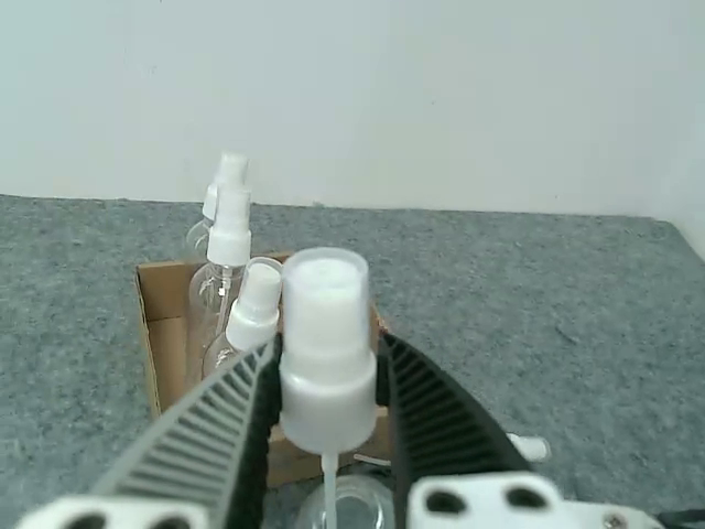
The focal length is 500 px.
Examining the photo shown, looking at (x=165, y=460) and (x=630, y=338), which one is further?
(x=630, y=338)

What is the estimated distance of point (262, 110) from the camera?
548 millimetres

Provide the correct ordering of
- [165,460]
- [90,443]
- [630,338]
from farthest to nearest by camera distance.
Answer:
[630,338]
[90,443]
[165,460]

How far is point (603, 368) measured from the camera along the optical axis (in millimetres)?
502

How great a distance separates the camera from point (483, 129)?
0.614m

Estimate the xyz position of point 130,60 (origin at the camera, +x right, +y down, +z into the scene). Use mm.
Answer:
(-217, -205, 491)

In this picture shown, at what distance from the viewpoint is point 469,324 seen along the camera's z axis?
0.514m

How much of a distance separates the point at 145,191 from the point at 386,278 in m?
0.306

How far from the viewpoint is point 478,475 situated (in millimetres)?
79

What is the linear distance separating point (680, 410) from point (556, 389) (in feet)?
0.425

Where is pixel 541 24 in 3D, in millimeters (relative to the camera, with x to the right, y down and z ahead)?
(205, -262, 537)

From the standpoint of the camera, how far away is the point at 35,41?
0.467 meters

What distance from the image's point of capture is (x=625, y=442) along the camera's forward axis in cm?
44.6

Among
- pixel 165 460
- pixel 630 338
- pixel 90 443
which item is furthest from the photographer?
pixel 630 338

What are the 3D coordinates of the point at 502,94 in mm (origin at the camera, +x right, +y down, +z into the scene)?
(178, -204, 584)

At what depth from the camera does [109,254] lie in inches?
20.77

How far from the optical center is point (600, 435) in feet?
1.456

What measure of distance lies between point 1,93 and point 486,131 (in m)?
0.532

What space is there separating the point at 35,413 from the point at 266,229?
0.289 metres

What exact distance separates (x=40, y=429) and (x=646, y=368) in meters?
0.561

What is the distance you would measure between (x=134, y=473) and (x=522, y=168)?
2.174ft

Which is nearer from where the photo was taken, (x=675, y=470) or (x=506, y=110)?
(x=675, y=470)

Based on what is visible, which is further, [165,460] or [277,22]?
[277,22]
